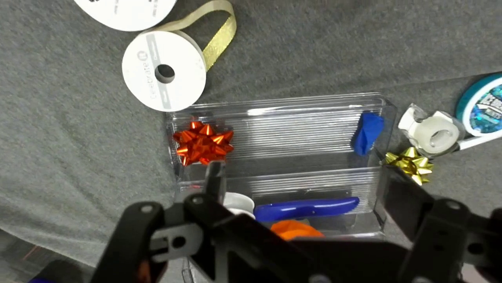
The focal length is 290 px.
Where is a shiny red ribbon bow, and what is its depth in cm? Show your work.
Location: (204, 147)
Edge pixels: (179, 144), (230, 140)
Size in pixels = √((230 - 179)² + (144 - 140)²) = 51 px
Physical size ≈ 5.8 cm
Distance = focal length · physical size / size in pixels = 290 · 5.8 / 51 = 33.0 cm
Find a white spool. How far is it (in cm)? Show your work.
Location: (159, 47)
Edge pixels: (122, 70), (205, 70)
Size in pixels = 205 - 122 = 83 px
Physical size ≈ 8.2 cm
Distance = focal length · physical size / size in pixels = 290 · 8.2 / 83 = 28.7 cm
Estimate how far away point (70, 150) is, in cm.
35.2
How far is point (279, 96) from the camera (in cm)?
32.8
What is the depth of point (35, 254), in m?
1.533
